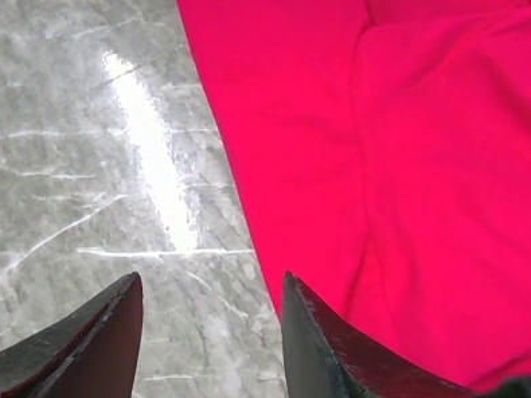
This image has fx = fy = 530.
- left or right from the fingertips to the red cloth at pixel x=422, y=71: right
